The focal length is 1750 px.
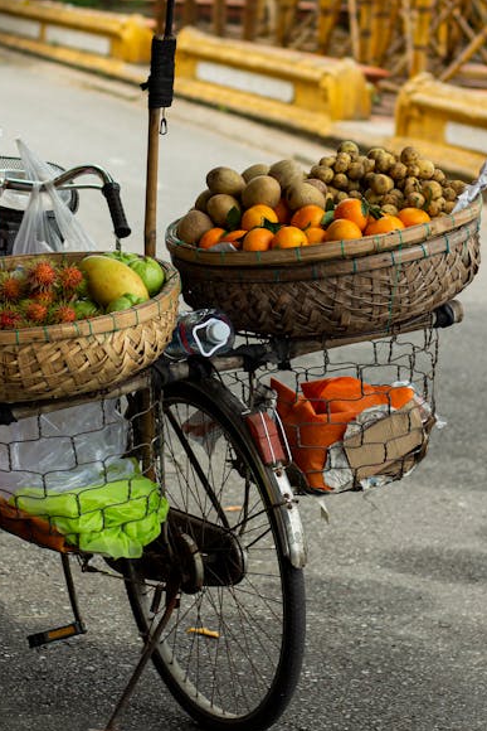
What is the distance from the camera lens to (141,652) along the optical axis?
430 centimetres

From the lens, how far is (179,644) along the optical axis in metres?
4.31

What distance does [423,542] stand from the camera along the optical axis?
17.6ft

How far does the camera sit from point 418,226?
154 inches

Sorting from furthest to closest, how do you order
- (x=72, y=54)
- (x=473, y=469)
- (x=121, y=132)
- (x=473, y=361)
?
(x=72, y=54) → (x=121, y=132) → (x=473, y=361) → (x=473, y=469)

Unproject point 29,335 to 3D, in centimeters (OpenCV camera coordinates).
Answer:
(-43, -6, 351)

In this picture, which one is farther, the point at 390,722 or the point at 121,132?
the point at 121,132

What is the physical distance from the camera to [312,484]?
4.02 metres

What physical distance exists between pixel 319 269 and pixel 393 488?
2.14 m

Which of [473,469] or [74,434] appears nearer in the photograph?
[74,434]

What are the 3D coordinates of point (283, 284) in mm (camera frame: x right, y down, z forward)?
(90, -180, 3885)

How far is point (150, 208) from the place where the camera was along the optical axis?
425 centimetres

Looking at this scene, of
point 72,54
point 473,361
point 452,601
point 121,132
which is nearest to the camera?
point 452,601

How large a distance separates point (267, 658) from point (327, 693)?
17 cm

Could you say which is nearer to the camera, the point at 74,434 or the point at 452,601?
the point at 74,434

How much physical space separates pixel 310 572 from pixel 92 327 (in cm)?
169

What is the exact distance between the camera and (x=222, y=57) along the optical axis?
16439 millimetres

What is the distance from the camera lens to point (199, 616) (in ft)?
14.4

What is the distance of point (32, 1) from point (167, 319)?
733 inches

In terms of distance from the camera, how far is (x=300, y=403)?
4.02 metres

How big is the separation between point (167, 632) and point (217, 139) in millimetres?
10505

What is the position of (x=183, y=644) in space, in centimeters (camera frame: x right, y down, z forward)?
(-15, 68, 431)

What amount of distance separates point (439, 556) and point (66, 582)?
1.25 m
